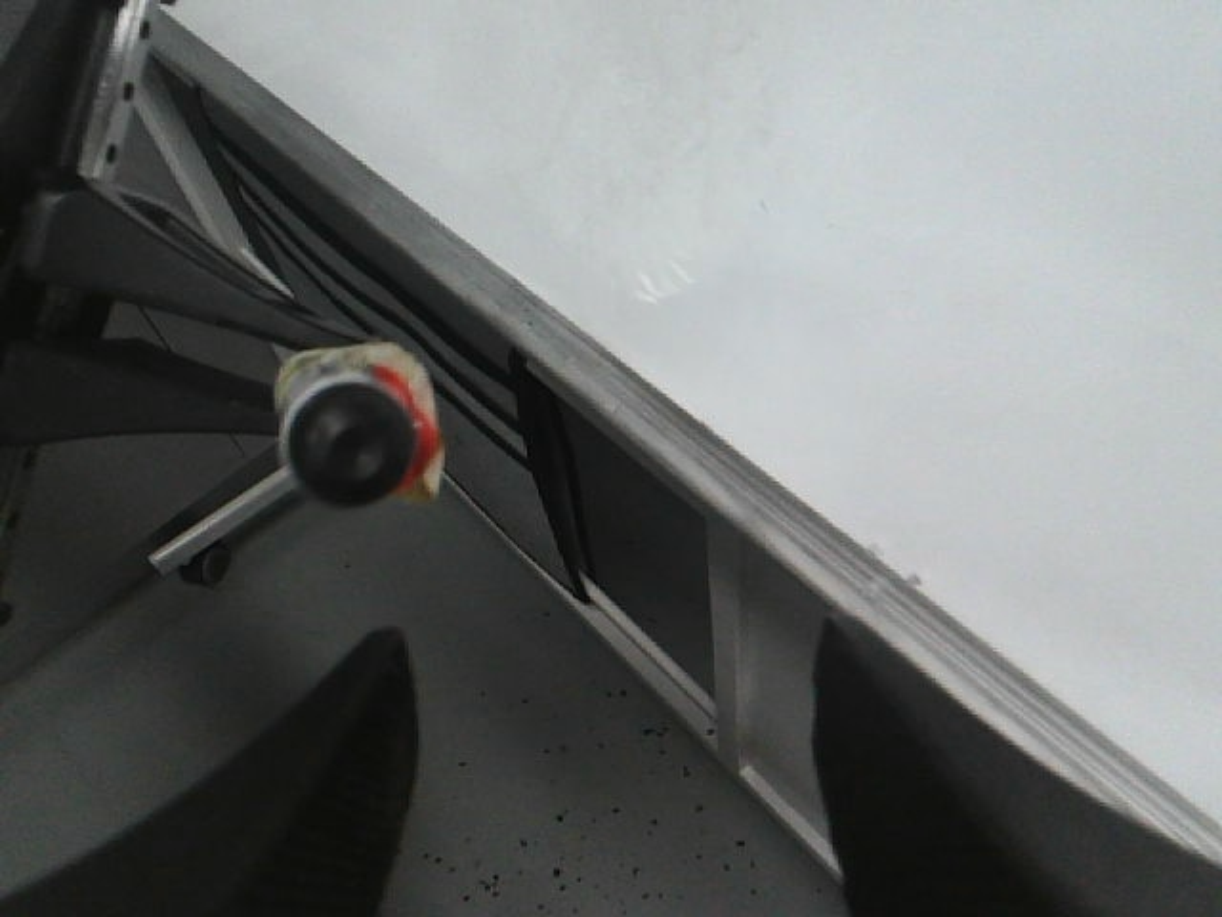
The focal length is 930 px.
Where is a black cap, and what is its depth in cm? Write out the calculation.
Location: (350, 434)
Endpoints: (294, 416), (405, 471)
Size in pixels = √((405 − 294)² + (471 − 416)²) = 124 px
Real size ≈ 1.9 cm
Distance = focal length × real size / size in pixels = 930 × 1.9 / 124 = 14.2 cm
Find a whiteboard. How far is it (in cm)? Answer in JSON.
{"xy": [905, 239], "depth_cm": 26.1}
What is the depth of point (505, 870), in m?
1.05
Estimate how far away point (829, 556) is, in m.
0.27
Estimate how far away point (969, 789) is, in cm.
7.5
